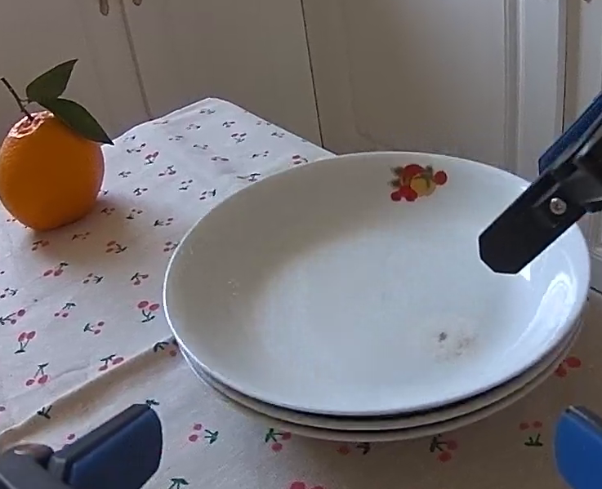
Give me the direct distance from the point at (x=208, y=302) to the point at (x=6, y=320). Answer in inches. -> 6
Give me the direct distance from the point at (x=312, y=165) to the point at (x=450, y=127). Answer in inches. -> 29
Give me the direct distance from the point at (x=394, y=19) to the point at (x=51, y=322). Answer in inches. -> 34
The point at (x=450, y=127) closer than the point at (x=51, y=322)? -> No
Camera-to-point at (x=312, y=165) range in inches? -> 13
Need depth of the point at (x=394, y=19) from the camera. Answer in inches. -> 39
